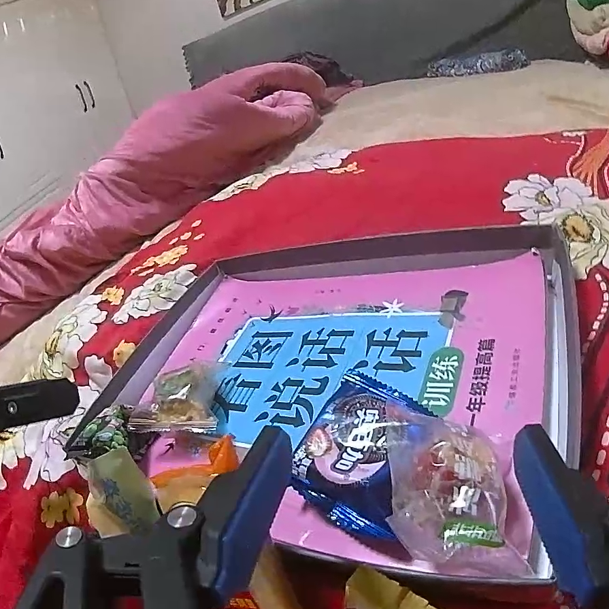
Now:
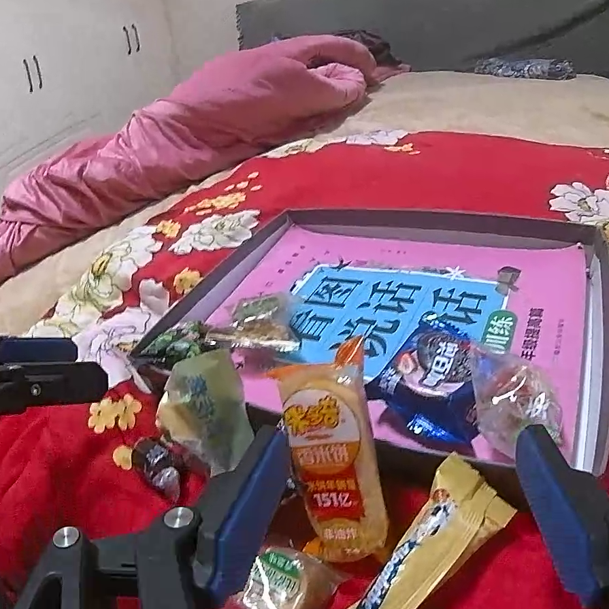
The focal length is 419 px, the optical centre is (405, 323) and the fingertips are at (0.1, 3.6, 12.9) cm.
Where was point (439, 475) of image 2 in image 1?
[349, 591]
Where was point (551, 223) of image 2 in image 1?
[500, 230]
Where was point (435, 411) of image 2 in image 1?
[354, 499]
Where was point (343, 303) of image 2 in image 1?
[272, 363]
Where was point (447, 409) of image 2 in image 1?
[365, 497]
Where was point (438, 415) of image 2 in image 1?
[358, 504]
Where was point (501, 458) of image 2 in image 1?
[429, 561]
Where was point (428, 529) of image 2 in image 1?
out of view
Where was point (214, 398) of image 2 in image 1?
[128, 498]
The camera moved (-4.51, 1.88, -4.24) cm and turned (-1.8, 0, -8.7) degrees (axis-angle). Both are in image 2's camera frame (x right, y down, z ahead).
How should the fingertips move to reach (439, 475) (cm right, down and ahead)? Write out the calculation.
Same point in image 1: (349, 591)
Lens distortion: too large to triangulate
Estimated depth ≈ 16.2 cm
Right of the camera ≈ 1.4 cm
Down from the camera ≈ 6.2 cm
From the fingertips = (right, down, depth) − fingertips = (1.4, 6.2, 16.2) − (0.1, 3.6, 12.9) = (1.3, 2.6, 3.3) cm
Is that point where the fingertips would close? no
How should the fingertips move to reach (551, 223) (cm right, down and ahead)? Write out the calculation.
Same point in image 1: (500, 230)
Lens distortion: too large to triangulate
Estimated depth ≈ 31.8 cm
Right of the camera ≈ 11.8 cm
Down from the camera ≈ -8.1 cm
From the fingertips = (right, down, depth) − fingertips = (11.8, -8.1, 31.8) − (0.1, 3.6, 12.9) = (11.7, -11.7, 18.9) cm
Is that point where the fingertips would close? no
